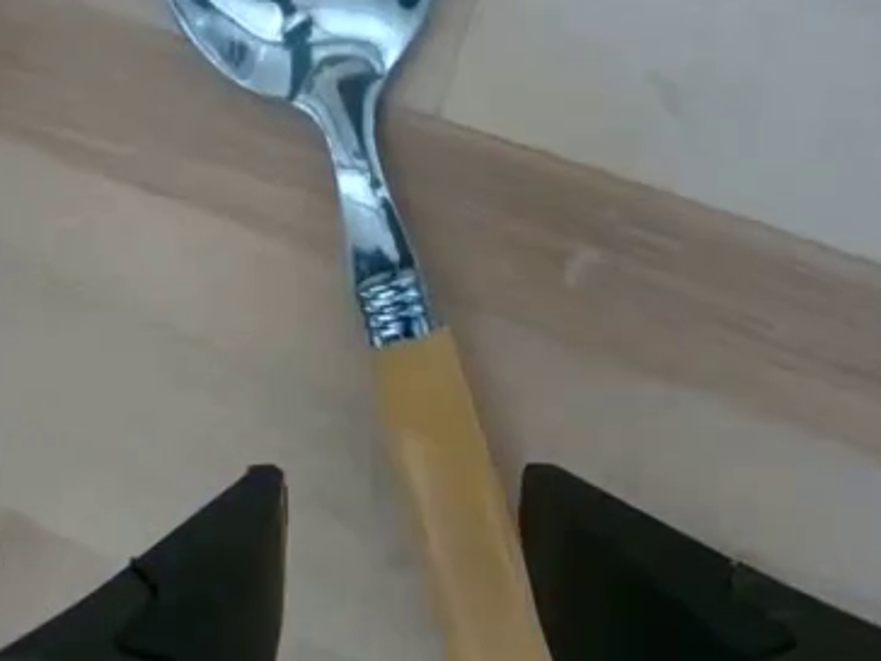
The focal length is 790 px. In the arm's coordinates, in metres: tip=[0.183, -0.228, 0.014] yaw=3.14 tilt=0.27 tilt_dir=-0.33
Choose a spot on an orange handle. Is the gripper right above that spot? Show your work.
Orange handle: pixel (441, 422)
Going straight down, the gripper lands at: (430, 454)
Error right in the picture ≈ 0.001 m
Error up in the picture ≈ 0.006 m
Picture right, in the arm's axes = (cos(yaw), sin(yaw)) = (cos(3.14), sin(3.14)) = (-1.000, 0.002)
Picture up, in the arm's axes = (-sin(yaw), cos(yaw)) = (-0.002, -1.000)
Move = error right × picture right + error up × picture up = 0.001 × (-1.000, 0.002) + 0.006 × (-0.002, -1.000) = (-0.001, -0.006) m
Target = tip + move = (0.183, -0.228) + (-0.001, -0.006) = (0.182, -0.234) m
Length of the move = √((-0.001)² + (-0.006)²) = 0.006 m
Lined up (within 0.02 m)? 0.006 < 0.02, so yes
